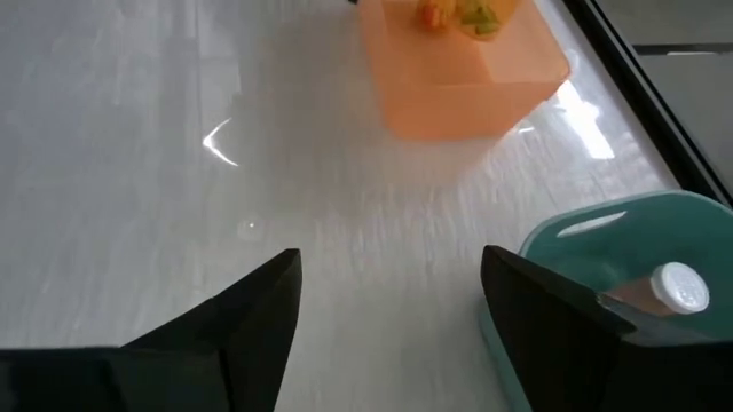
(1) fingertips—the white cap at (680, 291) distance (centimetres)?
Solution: 17.1
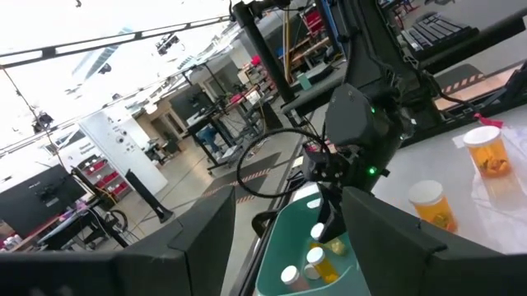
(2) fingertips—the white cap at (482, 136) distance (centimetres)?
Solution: 41.5
